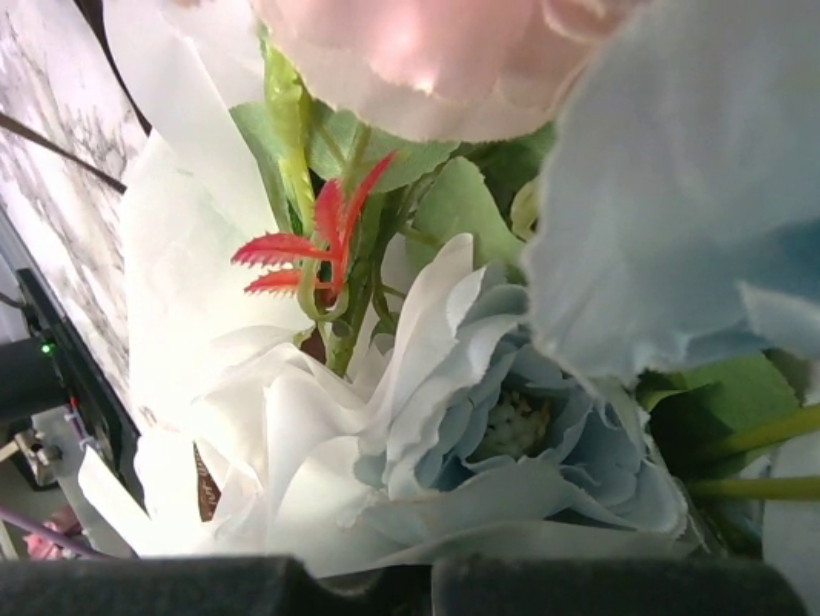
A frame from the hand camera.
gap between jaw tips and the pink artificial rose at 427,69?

4.4 in

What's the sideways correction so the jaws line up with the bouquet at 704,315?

right by 1.1 in

